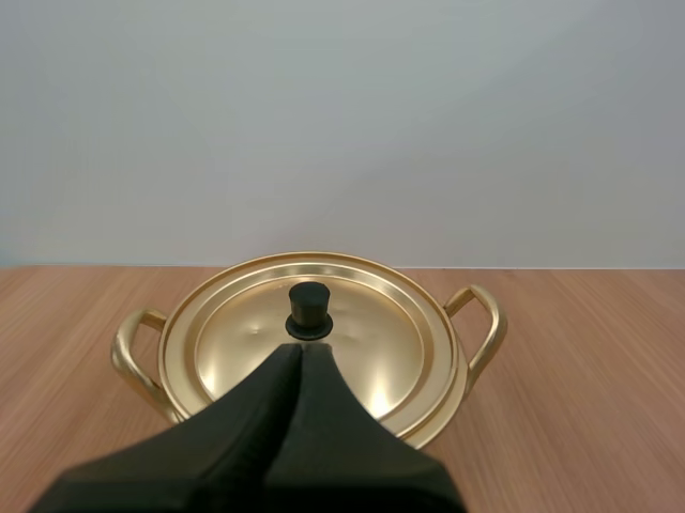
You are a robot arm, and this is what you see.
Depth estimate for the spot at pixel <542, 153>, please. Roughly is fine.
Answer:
About 39 cm.
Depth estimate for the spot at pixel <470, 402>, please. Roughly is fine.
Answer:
About 29 cm.
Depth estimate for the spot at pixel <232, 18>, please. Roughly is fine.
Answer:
About 33 cm.
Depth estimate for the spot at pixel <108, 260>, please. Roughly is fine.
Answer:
About 43 cm.
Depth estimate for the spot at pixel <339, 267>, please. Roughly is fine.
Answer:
About 30 cm.
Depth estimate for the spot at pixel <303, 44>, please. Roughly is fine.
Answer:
About 34 cm.
